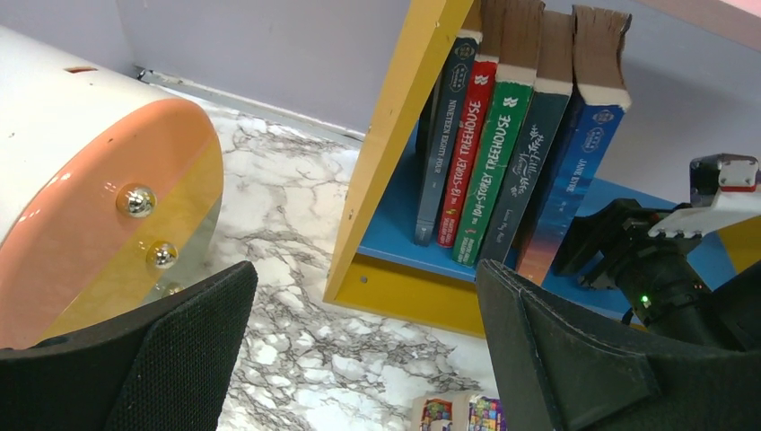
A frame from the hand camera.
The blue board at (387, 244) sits 22 centimeters from the gripper's fingertips.
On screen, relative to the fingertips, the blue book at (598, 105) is higher.
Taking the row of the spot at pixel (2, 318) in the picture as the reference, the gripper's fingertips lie above it.
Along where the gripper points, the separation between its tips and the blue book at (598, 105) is 12 centimeters.
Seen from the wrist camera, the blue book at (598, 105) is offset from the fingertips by 13 centimeters right.
